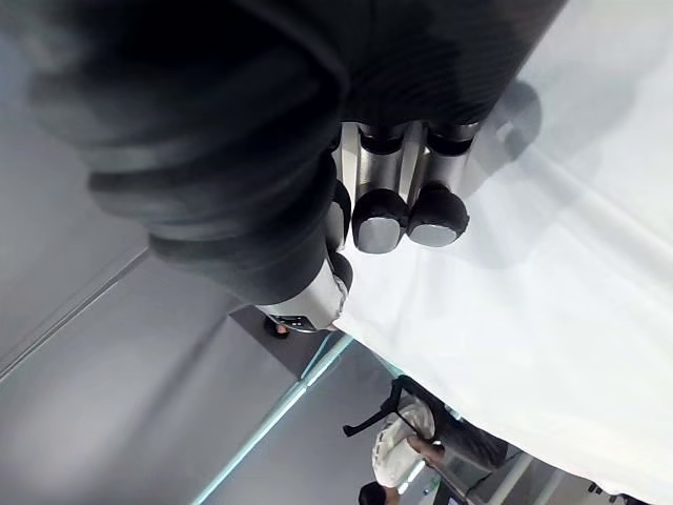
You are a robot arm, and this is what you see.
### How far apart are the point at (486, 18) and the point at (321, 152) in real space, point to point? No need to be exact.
0.04 m

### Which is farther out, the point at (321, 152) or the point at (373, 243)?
the point at (373, 243)

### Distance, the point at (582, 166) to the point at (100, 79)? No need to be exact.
0.13 m

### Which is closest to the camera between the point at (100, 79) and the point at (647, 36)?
the point at (100, 79)

